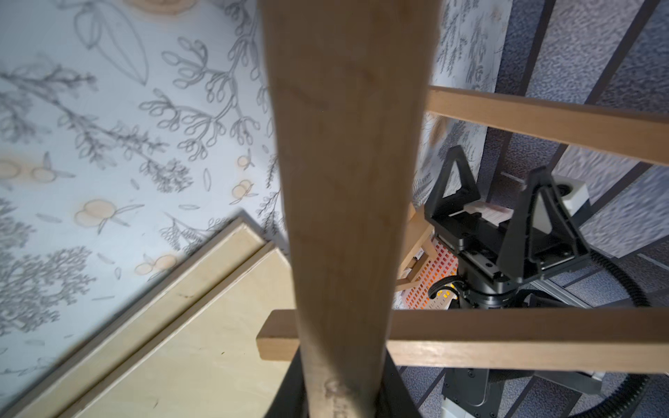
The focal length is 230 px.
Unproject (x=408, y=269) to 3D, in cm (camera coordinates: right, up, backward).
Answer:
(15.1, -12.4, -50.0)

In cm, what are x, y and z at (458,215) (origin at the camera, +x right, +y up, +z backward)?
(14.3, -0.8, -28.1)

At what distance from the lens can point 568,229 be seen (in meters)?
0.174

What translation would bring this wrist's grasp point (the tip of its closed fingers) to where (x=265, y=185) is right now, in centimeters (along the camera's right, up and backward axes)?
(-5.2, 6.5, -7.3)

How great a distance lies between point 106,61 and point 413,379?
96.7 cm

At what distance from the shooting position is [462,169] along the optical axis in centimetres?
26.3

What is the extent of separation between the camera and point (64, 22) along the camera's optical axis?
80 millimetres

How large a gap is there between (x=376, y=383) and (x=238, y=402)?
0.337 metres

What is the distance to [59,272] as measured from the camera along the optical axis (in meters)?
0.114

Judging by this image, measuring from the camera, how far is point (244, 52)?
0.388ft

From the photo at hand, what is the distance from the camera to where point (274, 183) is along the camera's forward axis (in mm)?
172

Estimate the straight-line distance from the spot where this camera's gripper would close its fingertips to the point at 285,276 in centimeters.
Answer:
14.8

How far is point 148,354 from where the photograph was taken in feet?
0.540

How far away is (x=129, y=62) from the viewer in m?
0.094

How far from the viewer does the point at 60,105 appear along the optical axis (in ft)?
0.289

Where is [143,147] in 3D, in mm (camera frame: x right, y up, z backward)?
(-92, 27, -111)

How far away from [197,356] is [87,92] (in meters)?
0.200

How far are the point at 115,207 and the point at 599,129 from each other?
0.246m

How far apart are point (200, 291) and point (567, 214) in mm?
275

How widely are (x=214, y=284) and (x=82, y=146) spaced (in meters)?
0.113

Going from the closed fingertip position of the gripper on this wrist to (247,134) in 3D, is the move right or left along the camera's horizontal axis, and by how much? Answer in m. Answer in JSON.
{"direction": "left", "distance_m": 0.054}

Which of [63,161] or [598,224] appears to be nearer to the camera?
[63,161]

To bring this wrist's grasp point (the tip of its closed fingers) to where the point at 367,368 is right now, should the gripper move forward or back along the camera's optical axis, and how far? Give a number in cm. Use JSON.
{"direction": "back", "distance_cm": 3.8}

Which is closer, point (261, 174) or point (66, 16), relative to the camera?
point (66, 16)

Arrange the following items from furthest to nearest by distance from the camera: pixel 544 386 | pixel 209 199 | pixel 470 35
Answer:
pixel 544 386 → pixel 470 35 → pixel 209 199

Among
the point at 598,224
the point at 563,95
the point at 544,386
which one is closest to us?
the point at 563,95

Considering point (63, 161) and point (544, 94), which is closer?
point (63, 161)
